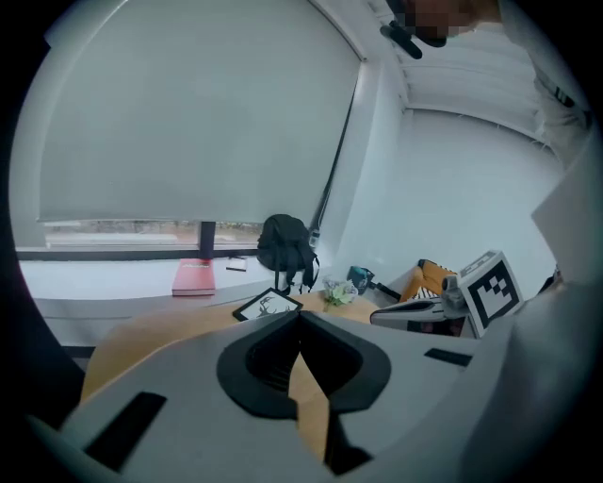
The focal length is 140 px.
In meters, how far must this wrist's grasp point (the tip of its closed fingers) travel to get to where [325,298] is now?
0.522

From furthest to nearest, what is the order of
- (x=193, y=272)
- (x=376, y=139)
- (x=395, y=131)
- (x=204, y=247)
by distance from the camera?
(x=395, y=131)
(x=376, y=139)
(x=204, y=247)
(x=193, y=272)

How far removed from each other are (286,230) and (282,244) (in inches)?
3.68

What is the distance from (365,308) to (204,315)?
62.9 cm

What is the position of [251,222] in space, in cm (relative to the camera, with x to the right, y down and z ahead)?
(-28.2, -12.7, 80.9)

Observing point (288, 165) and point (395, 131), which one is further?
point (395, 131)

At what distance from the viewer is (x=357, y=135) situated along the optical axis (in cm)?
98.1

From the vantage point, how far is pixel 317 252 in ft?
4.286

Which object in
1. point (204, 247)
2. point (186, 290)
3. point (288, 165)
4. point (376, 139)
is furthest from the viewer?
point (376, 139)

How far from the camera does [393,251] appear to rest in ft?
5.506

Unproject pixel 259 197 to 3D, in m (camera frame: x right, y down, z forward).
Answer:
(-0.227, -0.267, 0.783)

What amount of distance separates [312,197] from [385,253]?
1342 millimetres

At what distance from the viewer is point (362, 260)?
1769 mm

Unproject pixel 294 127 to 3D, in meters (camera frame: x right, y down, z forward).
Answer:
(-0.027, -0.718, 0.735)

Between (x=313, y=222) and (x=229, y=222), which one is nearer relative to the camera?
(x=229, y=222)

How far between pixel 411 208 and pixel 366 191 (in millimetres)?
872

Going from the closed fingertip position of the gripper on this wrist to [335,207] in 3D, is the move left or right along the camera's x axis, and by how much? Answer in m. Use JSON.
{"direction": "right", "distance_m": 0.310}

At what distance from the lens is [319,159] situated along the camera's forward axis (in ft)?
3.270

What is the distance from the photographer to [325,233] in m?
1.254

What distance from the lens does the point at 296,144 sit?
80.1cm

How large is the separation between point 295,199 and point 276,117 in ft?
1.758

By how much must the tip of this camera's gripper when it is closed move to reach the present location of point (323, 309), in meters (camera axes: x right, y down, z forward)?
(0.088, 0.202, 0.403)

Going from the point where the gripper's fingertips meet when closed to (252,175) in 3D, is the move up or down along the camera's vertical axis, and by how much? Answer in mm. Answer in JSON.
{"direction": "up", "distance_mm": 417}

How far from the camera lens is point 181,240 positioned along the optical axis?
663 millimetres

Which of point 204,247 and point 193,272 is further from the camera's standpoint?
point 204,247

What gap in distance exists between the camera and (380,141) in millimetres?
1064

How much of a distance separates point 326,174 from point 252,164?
0.674 m
